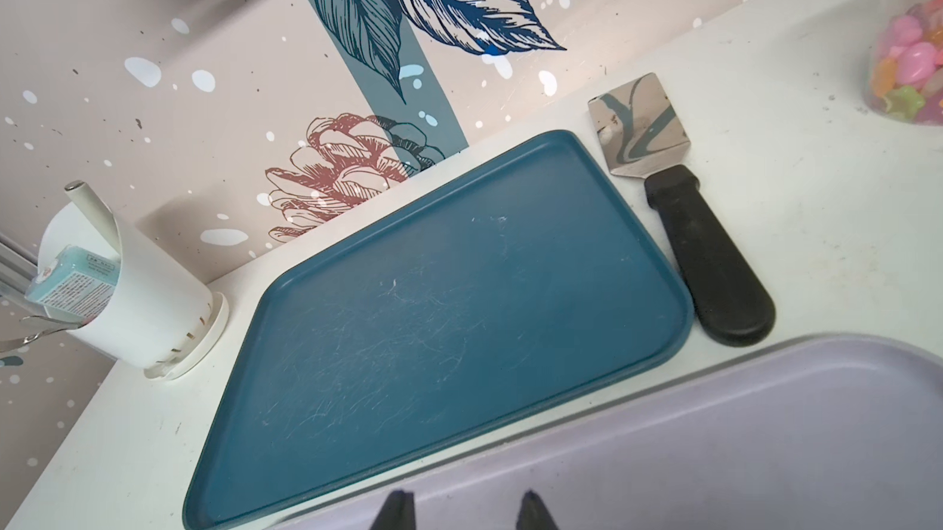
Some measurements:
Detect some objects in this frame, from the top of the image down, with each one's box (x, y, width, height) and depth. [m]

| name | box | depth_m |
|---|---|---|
| black handled spatula | [589, 73, 187, 273] | 0.348 |
| white utensil holder | [38, 204, 190, 175] | 0.428 |
| light blue box | [26, 245, 94, 78] | 0.404 |

